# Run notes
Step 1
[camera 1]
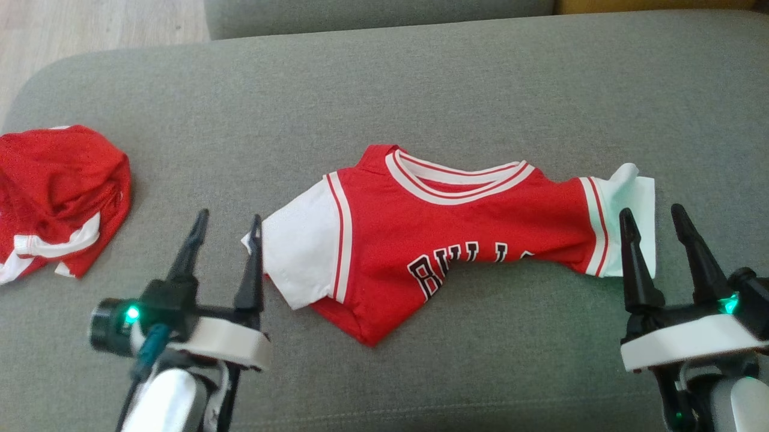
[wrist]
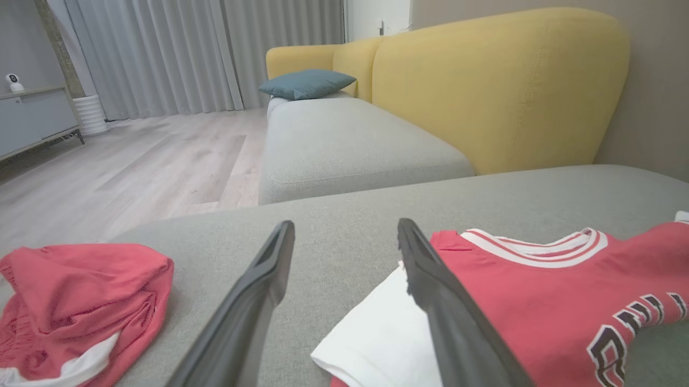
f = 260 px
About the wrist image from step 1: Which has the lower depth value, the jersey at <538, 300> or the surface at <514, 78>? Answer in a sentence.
Weighing the jersey at <538, 300> against the surface at <514, 78> for camera distance, the nearer is the jersey at <538, 300>.
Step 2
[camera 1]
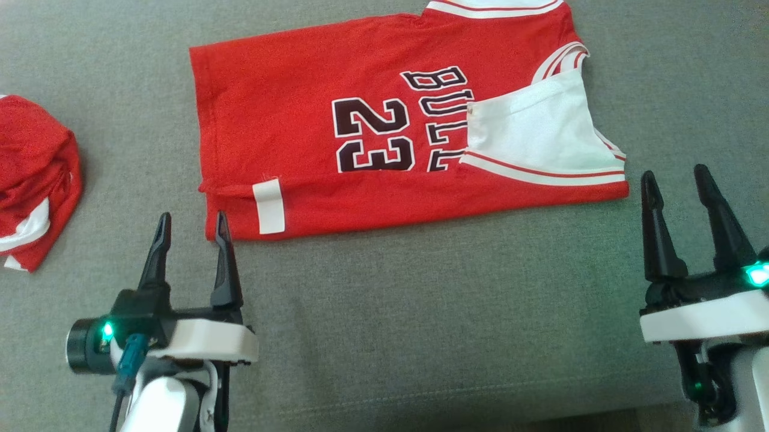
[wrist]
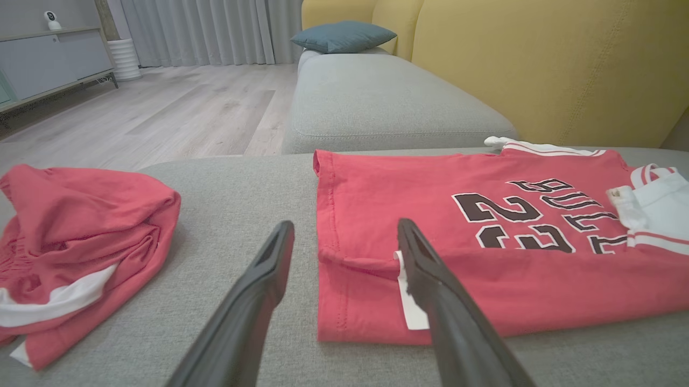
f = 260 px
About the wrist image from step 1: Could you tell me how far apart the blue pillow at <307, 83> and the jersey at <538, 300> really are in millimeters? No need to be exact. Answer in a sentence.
A string stretched from the blue pillow at <307, 83> to the jersey at <538, 300> would measure 1663 mm.
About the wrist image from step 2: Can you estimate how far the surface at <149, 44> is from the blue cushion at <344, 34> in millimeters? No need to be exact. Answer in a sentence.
In the real scene, the blue cushion at <344, 34> and the surface at <149, 44> are separated by 2991 mm, point to point.
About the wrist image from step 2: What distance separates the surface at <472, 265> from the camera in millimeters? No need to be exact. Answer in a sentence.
The distance from the camera to the surface at <472, 265> is 185 mm.
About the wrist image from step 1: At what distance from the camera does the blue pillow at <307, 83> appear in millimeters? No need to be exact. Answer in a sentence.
From where the picture was taken, the blue pillow at <307, 83> is about 1593 mm away.
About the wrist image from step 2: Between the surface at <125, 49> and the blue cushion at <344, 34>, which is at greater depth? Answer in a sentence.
Between the surface at <125, 49> and the blue cushion at <344, 34>, the one lying at greater depth is the surface at <125, 49>.
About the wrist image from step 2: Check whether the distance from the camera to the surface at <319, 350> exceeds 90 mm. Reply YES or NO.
YES.
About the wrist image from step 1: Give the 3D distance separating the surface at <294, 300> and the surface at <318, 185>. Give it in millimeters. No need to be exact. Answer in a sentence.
Between the surface at <294, 300> and the surface at <318, 185>, the distance is 382 mm.
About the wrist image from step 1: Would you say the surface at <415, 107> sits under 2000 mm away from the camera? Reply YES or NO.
YES.
